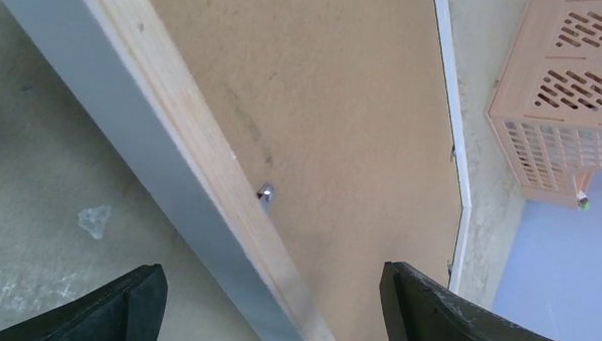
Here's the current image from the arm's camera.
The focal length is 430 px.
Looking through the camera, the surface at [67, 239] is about 20 cm away.
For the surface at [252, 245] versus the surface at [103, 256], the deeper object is the surface at [103, 256].
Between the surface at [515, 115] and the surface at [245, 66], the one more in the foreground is the surface at [245, 66].
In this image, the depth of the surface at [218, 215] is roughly 11 cm.
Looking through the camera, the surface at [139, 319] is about 12 cm away.
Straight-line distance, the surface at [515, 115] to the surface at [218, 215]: 50 cm.
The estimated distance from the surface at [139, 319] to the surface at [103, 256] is 11 cm.
